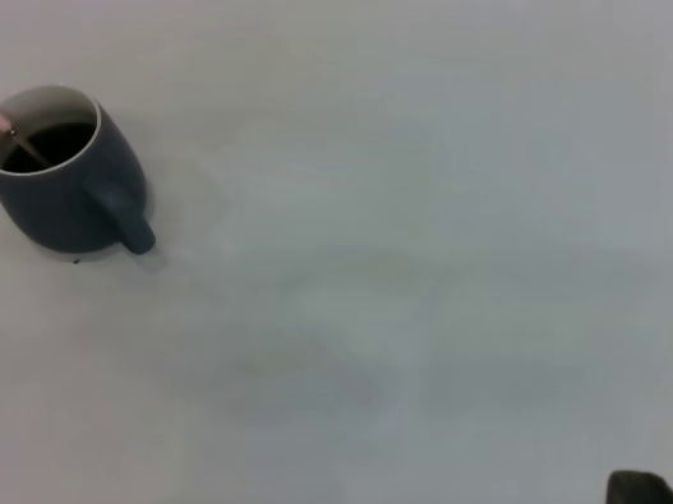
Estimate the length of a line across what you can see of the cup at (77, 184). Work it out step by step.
True span ≈ 11.0 cm
Endpoints: (77, 91), (77, 253)
Apparent span = 253 - 91 = 162 px
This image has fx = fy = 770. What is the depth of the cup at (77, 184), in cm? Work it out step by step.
Distance = focal length · true span / apparent span = 770 · 11.0 / 162 = 52.3 cm
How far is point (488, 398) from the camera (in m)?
0.507
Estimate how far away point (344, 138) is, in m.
0.615
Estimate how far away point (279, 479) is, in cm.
47.8
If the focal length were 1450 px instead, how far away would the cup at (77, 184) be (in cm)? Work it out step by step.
Distance = focal length · true span / apparent span = 1450 · 11.0 / 162 = 98.5 cm
